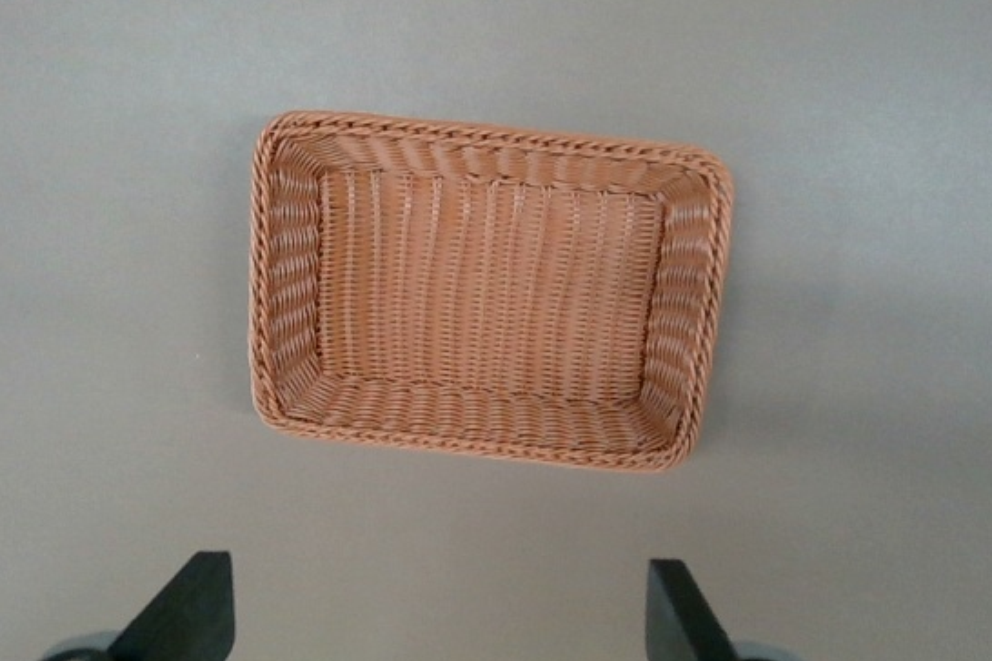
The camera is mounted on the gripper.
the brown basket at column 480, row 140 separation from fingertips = 39 centimetres
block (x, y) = block not visible
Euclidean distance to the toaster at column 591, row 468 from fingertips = not in view
